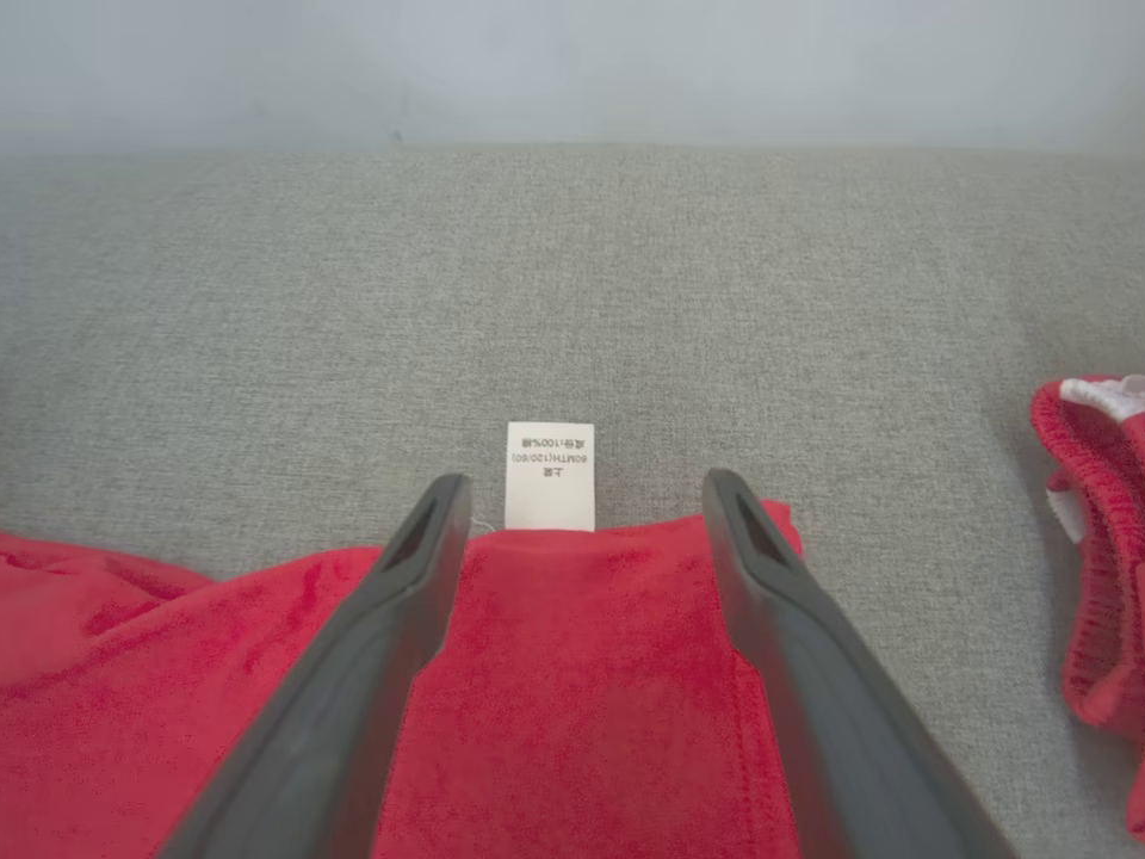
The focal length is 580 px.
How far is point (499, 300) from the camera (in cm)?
21.1
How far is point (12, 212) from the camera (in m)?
0.244
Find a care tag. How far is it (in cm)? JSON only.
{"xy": [551, 476], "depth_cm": 17.5}
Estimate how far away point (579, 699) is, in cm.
14.6
